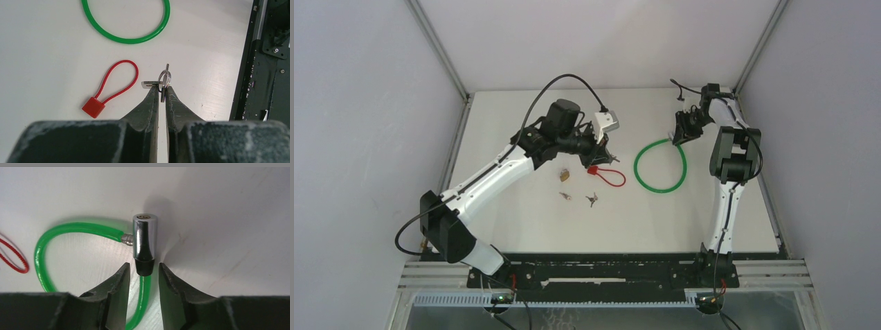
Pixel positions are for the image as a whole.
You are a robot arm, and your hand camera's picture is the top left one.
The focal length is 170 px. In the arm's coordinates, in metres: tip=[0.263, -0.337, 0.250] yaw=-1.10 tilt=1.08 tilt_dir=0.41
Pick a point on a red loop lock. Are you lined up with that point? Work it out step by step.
Red loop lock: at (112, 86)
Where the gripper would land if lowered vertically: (151, 98)
Gap right in the picture: about -0.086 m
Gap up in the picture: about 0.026 m
Picture right, in the arm's axes = (cos(yaw), sin(yaw)) = (cos(-1.10), sin(-1.10)) = (0.454, -0.891)
Picture up, in the arm's axes = (-sin(yaw), cos(yaw)) = (0.891, 0.454)
Move = gap right * picture right + gap up * picture up = -0.086 * (0.454, -0.891) + 0.026 * (0.891, 0.454) = (-0.016, 0.088) m
New position = tip + move = (0.263, -0.337) + (-0.016, 0.088) = (0.247, -0.249) m
Distance to move = sqrt((-0.016)^2 + 0.088^2) = 0.089 m
Lined up (within 0.02 m)? 0.089 >= 0.02, so no
